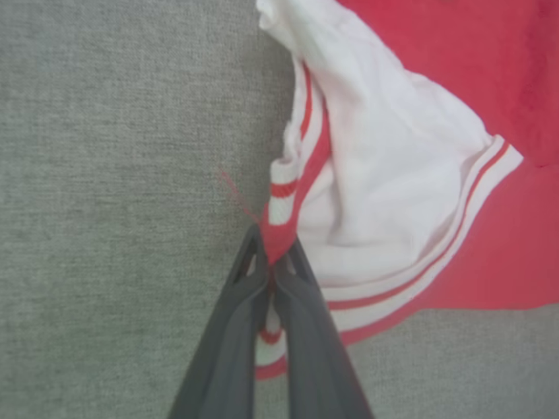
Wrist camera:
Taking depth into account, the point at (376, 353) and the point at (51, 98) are 0.172 m apart.
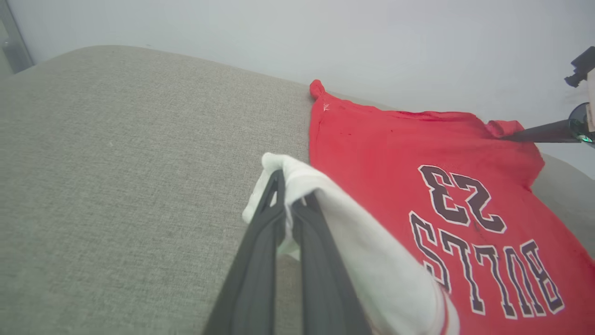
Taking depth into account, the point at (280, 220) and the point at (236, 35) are 0.558 m apart.
